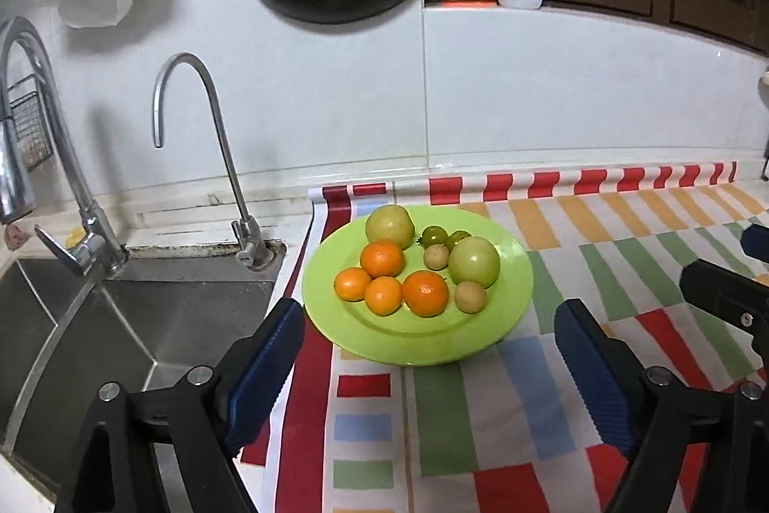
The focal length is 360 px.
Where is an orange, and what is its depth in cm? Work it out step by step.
Position in the image: (425, 290)
Edges: (420, 270), (431, 316)
Size in pixels = √((431 - 420)² + (316 - 270)²) = 47 px
True size ≈ 4.0 cm
Depth = focal length × true size / size in pixels = 360 × 4.0 / 47 = 30.6 cm
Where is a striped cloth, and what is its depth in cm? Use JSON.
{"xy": [477, 462], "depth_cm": 19.1}
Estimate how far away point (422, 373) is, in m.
0.256
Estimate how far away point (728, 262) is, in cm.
33.2
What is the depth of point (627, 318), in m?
0.287
